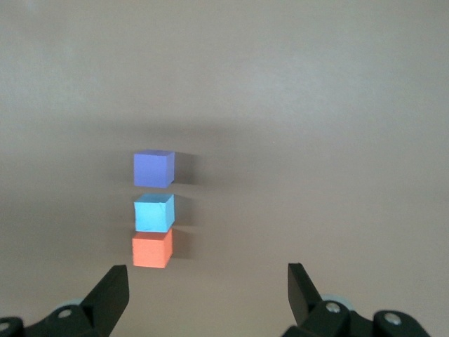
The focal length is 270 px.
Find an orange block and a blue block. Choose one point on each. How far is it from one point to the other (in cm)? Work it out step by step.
Orange block: pixel (151, 247), depth ≈ 53.4 cm
Blue block: pixel (155, 208), depth ≈ 51.1 cm
Offset in the image plane ≈ 8.1 cm
Depth offset = 53.4 − 51.1 = 2.3 cm
Total distance = √(offset in the image plane² + depth offset²) = √(8.1² + 2.3²) = 8.4 cm
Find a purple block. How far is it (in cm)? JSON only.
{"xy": [153, 164], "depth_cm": 48.9}
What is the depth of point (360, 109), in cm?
49.9
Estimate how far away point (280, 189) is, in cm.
54.6
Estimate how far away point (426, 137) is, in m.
0.50
